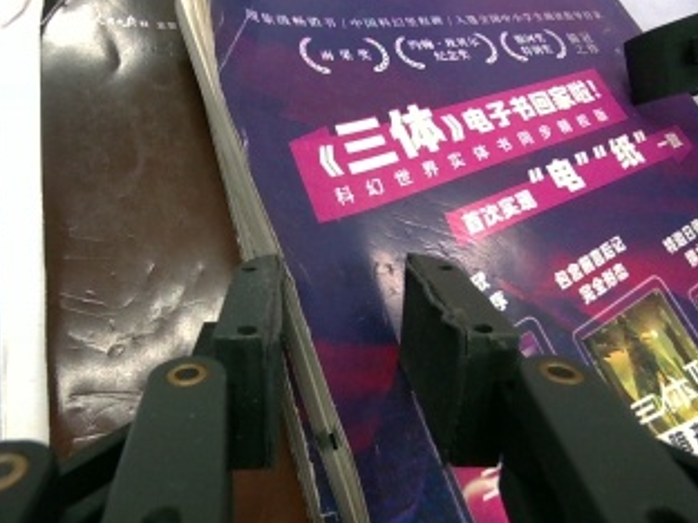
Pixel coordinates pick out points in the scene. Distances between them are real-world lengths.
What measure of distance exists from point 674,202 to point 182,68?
16.6cm

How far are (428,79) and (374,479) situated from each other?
0.115 m

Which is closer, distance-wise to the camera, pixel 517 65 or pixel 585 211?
pixel 585 211

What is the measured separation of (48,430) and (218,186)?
0.231ft

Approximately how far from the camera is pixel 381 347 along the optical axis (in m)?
0.098

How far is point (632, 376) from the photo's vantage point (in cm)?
12.2

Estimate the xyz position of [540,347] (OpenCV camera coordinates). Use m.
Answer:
(0.043, 0.019, 0.114)

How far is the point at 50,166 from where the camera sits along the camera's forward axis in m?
0.117

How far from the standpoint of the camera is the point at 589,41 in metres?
0.198

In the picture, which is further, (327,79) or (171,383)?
(327,79)

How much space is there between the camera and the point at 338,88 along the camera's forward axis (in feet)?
0.432

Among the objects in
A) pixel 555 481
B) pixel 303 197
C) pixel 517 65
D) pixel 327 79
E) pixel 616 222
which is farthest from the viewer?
pixel 517 65

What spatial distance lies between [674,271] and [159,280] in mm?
146

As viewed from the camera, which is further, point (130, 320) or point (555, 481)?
point (130, 320)

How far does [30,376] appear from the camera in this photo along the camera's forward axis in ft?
0.317

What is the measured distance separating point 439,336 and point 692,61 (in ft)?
0.528

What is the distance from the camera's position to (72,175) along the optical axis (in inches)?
4.63

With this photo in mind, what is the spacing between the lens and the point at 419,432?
0.093 m

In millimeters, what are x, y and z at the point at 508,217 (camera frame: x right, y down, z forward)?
(42, -12, 133)

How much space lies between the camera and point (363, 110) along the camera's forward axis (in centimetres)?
13.1

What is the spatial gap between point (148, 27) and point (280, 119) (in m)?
0.065

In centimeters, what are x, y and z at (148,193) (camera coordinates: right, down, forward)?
(-5.2, -1.8, 12.2)

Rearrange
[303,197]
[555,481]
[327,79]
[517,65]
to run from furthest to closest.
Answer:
[517,65] → [327,79] → [303,197] → [555,481]
